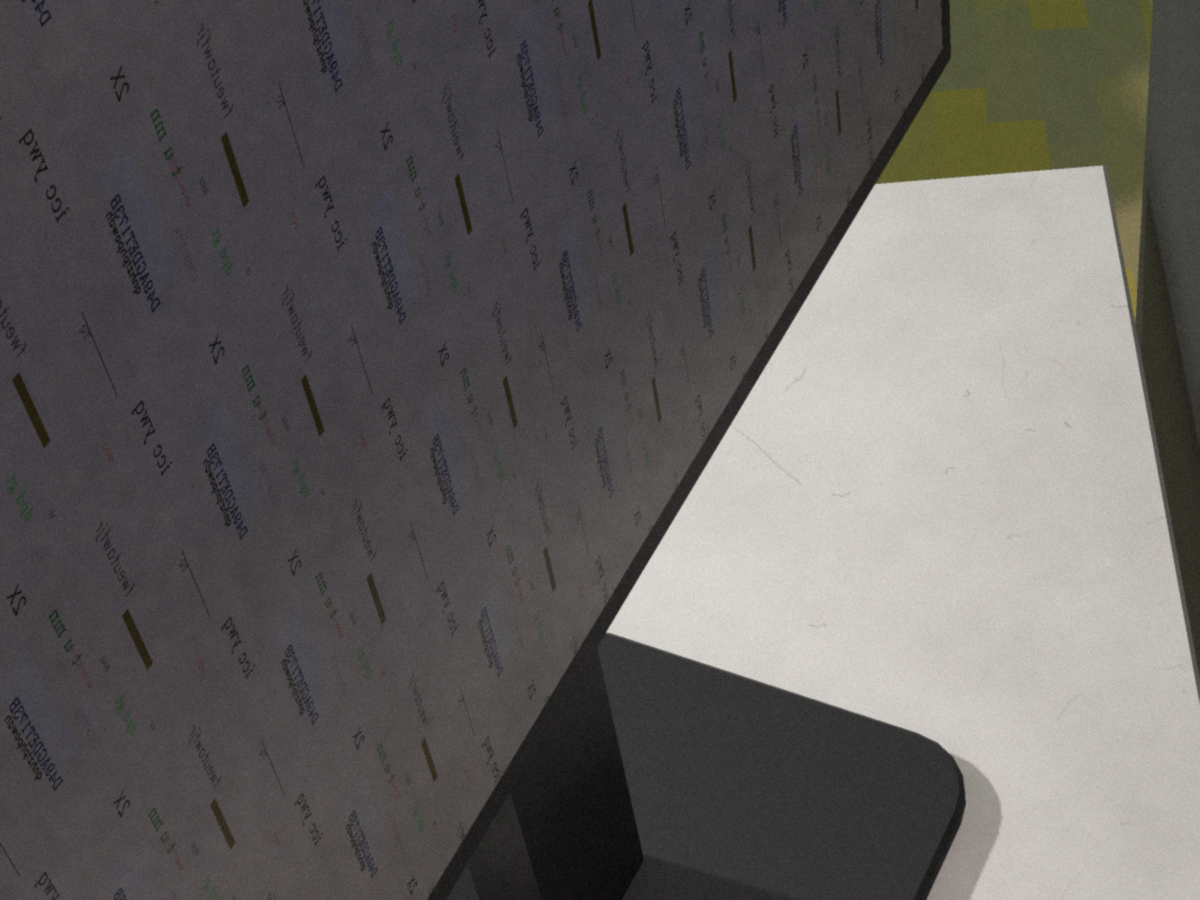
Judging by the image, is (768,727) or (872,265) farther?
(872,265)

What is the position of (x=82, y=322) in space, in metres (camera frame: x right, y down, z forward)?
(-0.091, -0.022, 0.405)

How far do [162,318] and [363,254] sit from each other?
69 mm

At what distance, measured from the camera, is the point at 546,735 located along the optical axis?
2.197 feet

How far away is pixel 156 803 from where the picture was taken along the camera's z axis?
46.8 centimetres

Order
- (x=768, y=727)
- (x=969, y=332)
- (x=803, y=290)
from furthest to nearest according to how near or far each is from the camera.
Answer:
(x=969, y=332) → (x=768, y=727) → (x=803, y=290)

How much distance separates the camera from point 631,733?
80.9 cm

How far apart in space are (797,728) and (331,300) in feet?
1.210

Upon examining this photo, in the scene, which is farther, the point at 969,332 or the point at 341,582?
the point at 969,332

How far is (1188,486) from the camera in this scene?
931 mm

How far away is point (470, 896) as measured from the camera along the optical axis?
0.773 metres

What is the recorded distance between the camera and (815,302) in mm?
954

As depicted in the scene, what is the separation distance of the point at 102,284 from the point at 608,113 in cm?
19.8

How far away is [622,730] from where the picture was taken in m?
0.810

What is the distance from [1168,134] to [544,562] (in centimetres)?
42.0

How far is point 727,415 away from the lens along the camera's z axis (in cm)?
70.7

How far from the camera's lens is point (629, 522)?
25.88 inches

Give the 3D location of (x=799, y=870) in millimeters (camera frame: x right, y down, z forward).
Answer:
(66, 139, 763)

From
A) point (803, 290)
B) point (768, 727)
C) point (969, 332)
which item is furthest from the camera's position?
point (969, 332)

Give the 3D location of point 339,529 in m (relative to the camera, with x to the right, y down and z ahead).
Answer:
(-0.057, 0.017, 0.507)

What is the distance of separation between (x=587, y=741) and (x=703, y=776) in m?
0.104

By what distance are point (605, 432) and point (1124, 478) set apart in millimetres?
314

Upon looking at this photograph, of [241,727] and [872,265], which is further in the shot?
[872,265]
